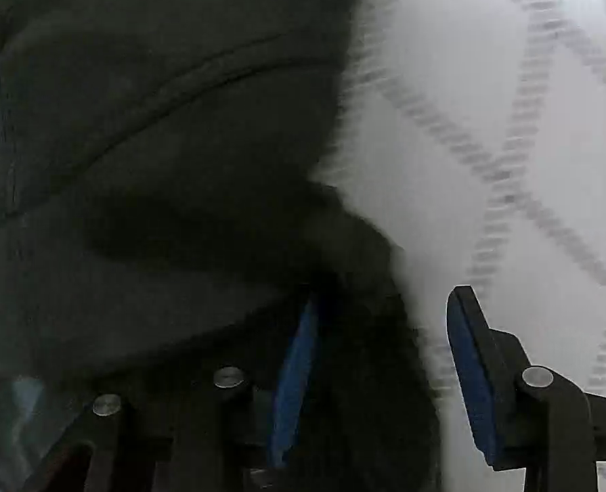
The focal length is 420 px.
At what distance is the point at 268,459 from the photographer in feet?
0.209

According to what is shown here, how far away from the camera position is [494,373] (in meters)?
0.069

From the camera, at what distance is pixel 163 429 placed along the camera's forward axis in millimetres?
66

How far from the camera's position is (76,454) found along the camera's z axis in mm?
58

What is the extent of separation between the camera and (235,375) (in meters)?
0.072

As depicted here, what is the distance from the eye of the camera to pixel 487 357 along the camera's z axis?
2.89 inches

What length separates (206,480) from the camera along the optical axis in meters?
0.052

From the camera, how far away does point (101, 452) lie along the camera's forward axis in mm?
57

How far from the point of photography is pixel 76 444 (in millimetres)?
58
